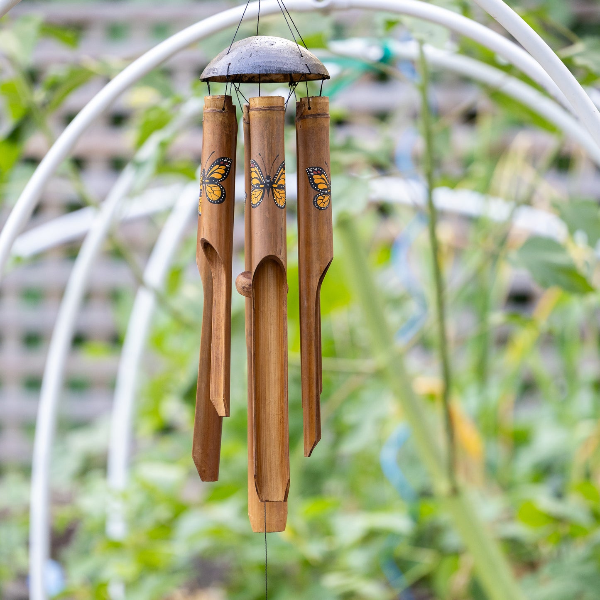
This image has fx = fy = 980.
**In this picture, how far from the camera is the surface at (362,426)? Use m.**
1.92

**In terms of depth, which comes first from the camera: the bamboo tube at (244,290) or the plant stem at (437,268)?**
bamboo tube

**How far does the dark wooden cap lie from the point of view of this shot? Use m.**
0.85

**Estimate the distance that separates the surface at (573,214) and the bamboo tube at (244,290). Use m.**
0.60

**The surface at (560,279) — depth? Use m.**
1.39

**Does the surface at (573,214) lie beyond 2.3 m of the camera?**
no

